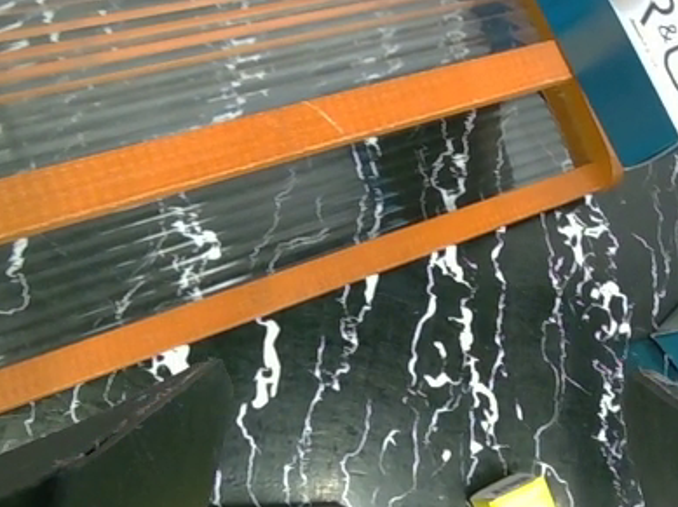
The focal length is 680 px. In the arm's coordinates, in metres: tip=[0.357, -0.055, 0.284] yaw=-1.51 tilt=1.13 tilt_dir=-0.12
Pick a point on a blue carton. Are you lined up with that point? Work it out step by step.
Blue carton: at (642, 54)
Going straight down, the gripper lands at: (264, 426)
Gap right in the image ≈ 0.122 m
Gap up in the image ≈ 0.154 m
Image right, in the arm's axes = (cos(yaw), sin(yaw)) = (cos(-1.51), sin(-1.51)) = (0.061, -0.998)
Image up, in the arm's axes = (-sin(yaw), cos(yaw)) = (0.998, 0.061)
Move = gap right × image right + gap up × image up = 0.122 × (0.061, -0.998) + 0.154 × (0.998, 0.061) = (0.161, -0.112) m
Goal = tip + move = (0.357, -0.055) + (0.161, -0.112) = (0.518, -0.167) m
Distance to move = √(0.161² + (-0.112)²) = 0.196 m
Lined up (within 0.02 m)? 0.196 ≥ 0.02, so no
